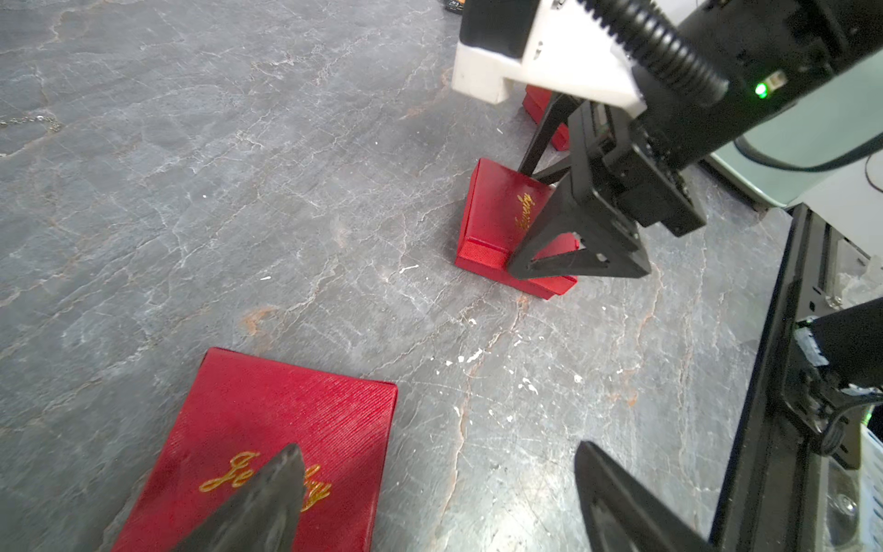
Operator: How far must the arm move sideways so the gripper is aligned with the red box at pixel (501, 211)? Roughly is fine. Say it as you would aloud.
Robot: Forty-five millimetres right
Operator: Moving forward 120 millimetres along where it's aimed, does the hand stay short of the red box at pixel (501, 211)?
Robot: Yes
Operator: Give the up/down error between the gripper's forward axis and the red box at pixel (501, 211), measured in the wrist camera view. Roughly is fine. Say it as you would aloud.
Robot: Twenty-eight millimetres up
